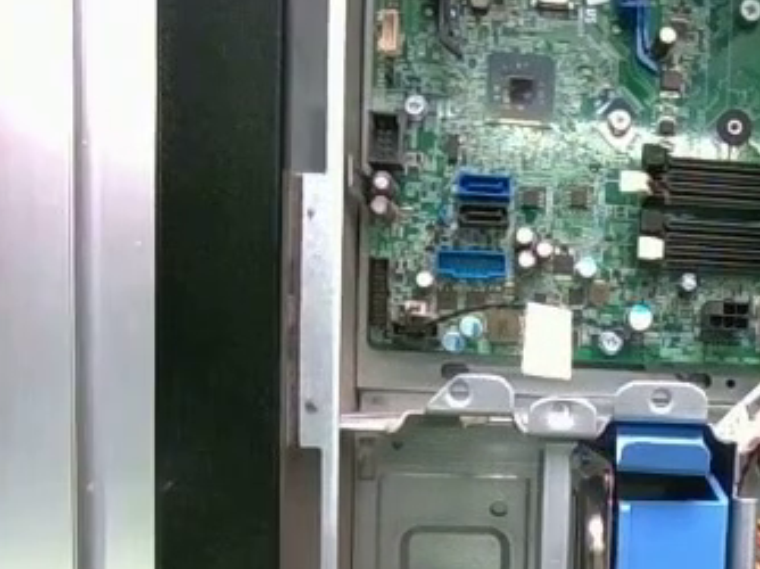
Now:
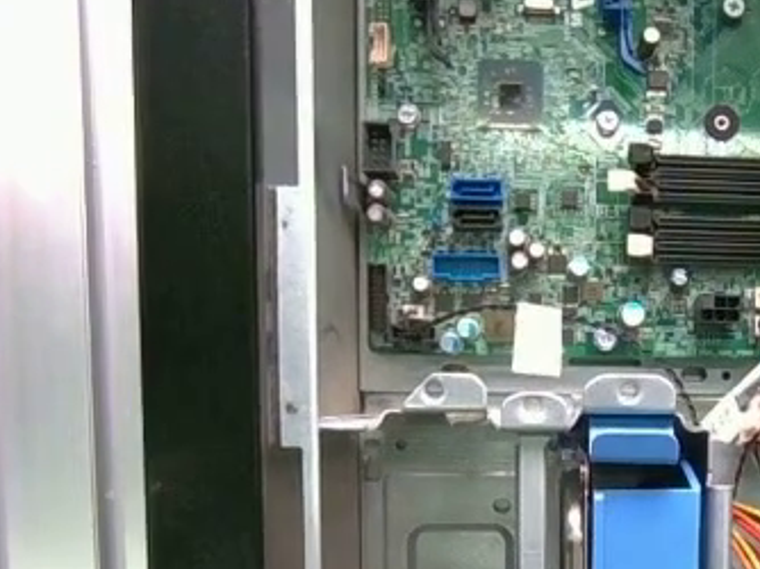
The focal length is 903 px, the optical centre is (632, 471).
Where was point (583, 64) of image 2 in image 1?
[596, 62]
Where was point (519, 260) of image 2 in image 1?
[526, 259]
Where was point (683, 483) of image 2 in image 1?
[710, 495]
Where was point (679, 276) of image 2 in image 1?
[688, 281]
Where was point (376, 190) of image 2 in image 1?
[381, 181]
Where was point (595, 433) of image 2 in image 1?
[623, 441]
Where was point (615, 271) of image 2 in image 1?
[622, 274]
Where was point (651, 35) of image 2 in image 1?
[668, 34]
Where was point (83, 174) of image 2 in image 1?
[73, 153]
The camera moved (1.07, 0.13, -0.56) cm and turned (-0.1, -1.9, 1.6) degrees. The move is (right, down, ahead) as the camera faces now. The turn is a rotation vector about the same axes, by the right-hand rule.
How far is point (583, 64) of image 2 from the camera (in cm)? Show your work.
In image 1: (596, 62)
Lens distortion: small
With the camera's turn undone = (596, 62) rotated by (0.1, 1.9, -1.6) degrees = (615, 61)
Disparity in x = 615 - 583 = 32 px
Pixels from centre = 615 - 632 = -17 px
Depth = (focal length * move right - pixels from centre * move ahead) / disparity = (903 * 1.07 - (-17) * (-0.56)) / 32 = (966.21 - 9.52) / 32 = 956.69 / 32 = 29.9 cm
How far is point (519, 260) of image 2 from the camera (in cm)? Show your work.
In image 1: (526, 259)
Lens distortion: small
With the camera's turn undone = (526, 259) rotated by (0.1, 1.9, -1.6) degrees = (550, 261)
Disparity in x = 550 - 519 = 31 px
Pixels from centre = 550 - 632 = -82 px
Depth = (focal length * move right - pixels from centre * move ahead) / disparity = (903 * 1.07 - (-82) * (-0.56)) / 31 = (966.21 - 45.92) / 31 = 920.29 / 31 = 29.7 cm
